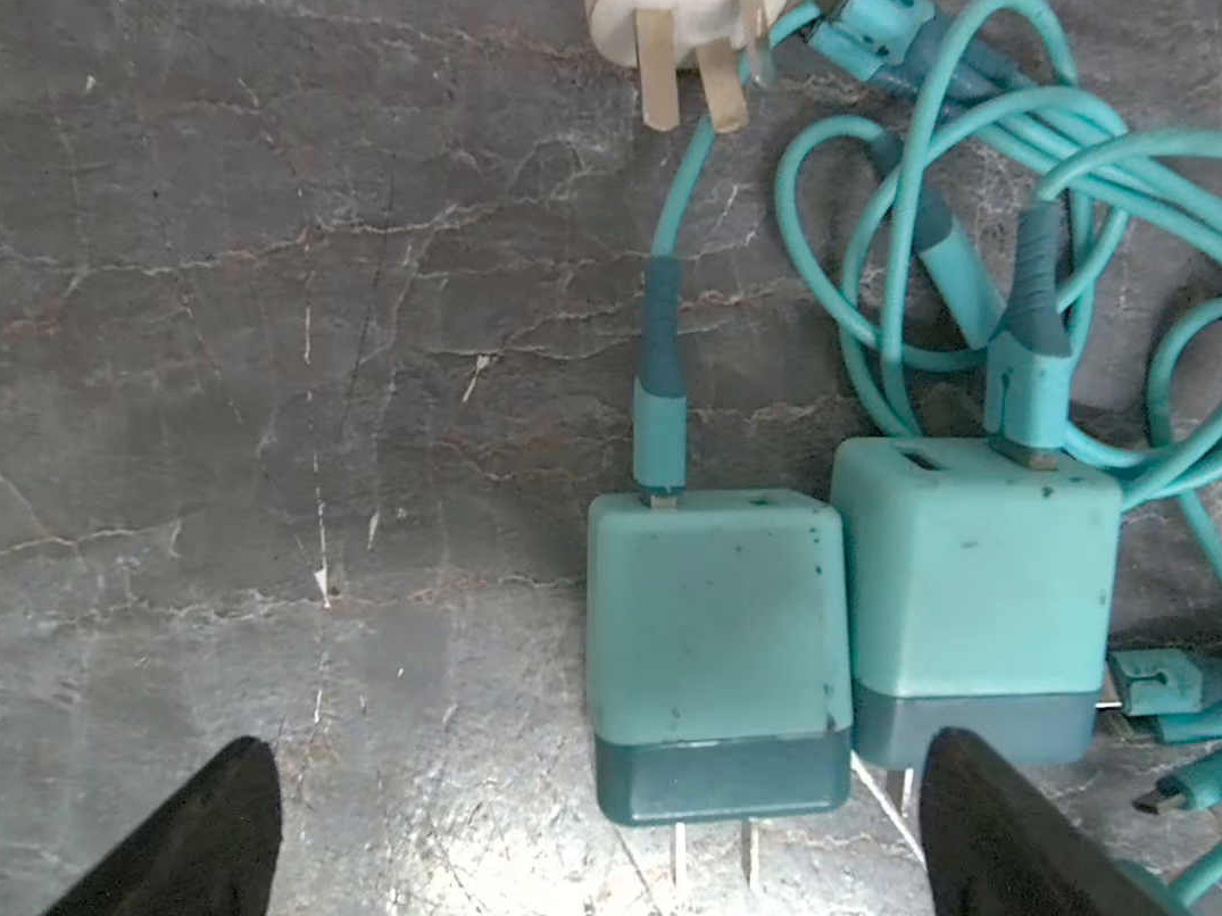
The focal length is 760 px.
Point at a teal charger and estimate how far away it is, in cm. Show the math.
Location: (980, 538)
Edge pixels: (849, 603), (1111, 603)
Span in the image = 1111 - 849 = 262 px
Actual span ≈ 4.2 cm
Distance = focal length × actual span / span in the image = 760 × 4.2 / 262 = 12.2 cm
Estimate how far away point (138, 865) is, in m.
0.072
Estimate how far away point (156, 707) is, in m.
0.133
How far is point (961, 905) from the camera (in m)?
0.085
